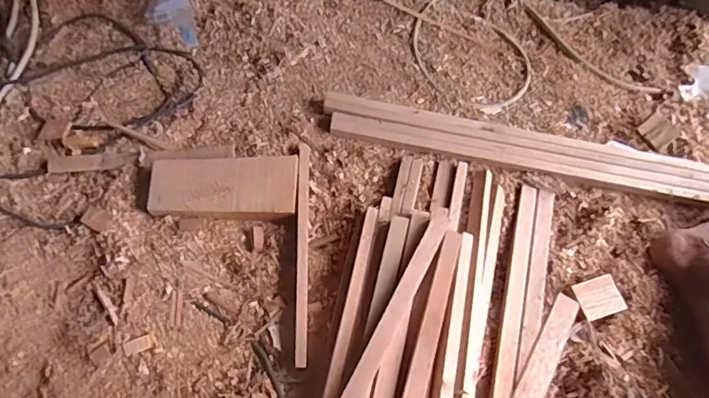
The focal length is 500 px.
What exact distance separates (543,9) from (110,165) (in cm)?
83.6

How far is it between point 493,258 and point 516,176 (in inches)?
5.97

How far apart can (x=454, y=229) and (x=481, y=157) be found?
0.151m

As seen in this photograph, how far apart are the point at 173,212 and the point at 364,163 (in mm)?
304

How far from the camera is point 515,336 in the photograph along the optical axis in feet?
2.207

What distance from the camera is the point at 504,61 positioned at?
0.923 metres

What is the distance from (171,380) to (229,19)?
25.37 inches

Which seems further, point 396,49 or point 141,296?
point 396,49

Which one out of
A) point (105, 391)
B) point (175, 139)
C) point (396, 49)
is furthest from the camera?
point (396, 49)

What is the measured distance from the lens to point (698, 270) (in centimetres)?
69.9

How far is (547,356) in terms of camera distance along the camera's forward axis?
0.477 meters

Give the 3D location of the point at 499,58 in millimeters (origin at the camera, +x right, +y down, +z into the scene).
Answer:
(265, -257, 925)

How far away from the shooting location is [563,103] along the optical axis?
2.894ft

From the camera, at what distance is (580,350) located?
0.667 metres

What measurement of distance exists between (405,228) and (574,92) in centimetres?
42.7

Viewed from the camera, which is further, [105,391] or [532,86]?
[532,86]

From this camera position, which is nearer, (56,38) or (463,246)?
(463,246)

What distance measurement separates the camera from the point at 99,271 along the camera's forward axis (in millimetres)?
716

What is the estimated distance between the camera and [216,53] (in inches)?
36.18

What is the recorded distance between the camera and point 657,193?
2.606 feet

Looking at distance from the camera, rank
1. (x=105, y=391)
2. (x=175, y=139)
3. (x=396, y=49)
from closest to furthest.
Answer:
(x=105, y=391), (x=175, y=139), (x=396, y=49)

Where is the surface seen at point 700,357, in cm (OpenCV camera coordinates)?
(42.9, 19.8, 63.4)

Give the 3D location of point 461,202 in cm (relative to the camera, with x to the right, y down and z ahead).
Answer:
(16.2, 0.5, 76.6)
